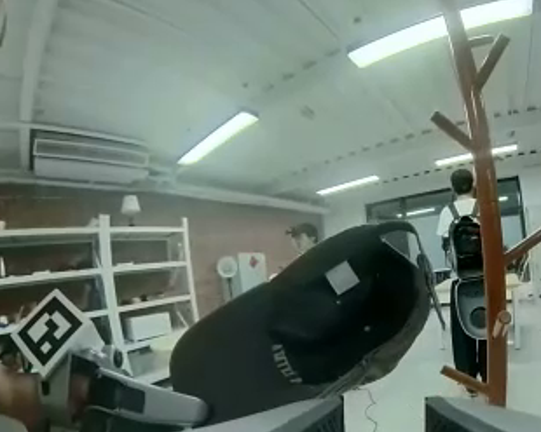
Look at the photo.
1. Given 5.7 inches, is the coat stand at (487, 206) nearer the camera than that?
no
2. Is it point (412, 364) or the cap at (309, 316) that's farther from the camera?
point (412, 364)
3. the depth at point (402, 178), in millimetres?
4743
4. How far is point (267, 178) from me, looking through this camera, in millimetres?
5104
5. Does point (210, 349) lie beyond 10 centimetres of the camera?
yes
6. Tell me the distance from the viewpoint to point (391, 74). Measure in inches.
88.9
